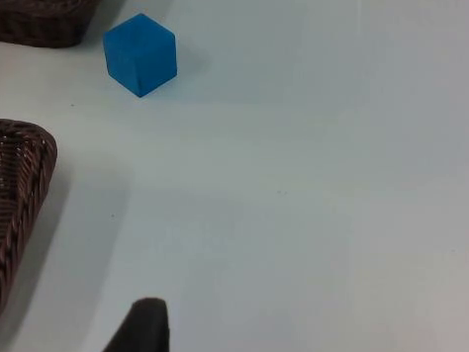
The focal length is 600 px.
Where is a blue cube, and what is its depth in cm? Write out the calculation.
Position in the image: (139, 54)
Endpoints: (123, 21), (159, 86)
Size in pixels = √((159 − 123)² + (86 − 21)²) = 74 px
True size ≈ 6.8 cm
Depth = focal length × true size / size in pixels = 600 × 6.8 / 74 = 55.1 cm
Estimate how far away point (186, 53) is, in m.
0.61
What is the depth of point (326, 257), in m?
0.45
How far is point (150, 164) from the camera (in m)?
0.52
